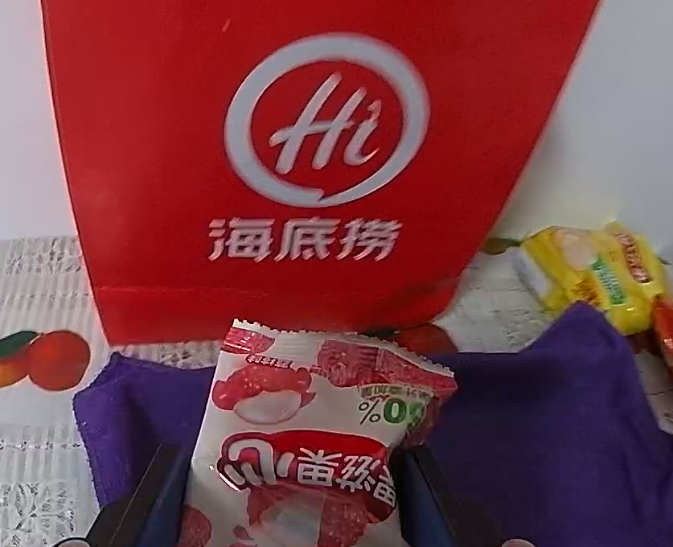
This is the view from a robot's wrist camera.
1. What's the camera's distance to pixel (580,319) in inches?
13 inches.
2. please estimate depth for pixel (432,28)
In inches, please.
It's 7 inches away.
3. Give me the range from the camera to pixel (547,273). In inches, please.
It's 15 inches away.
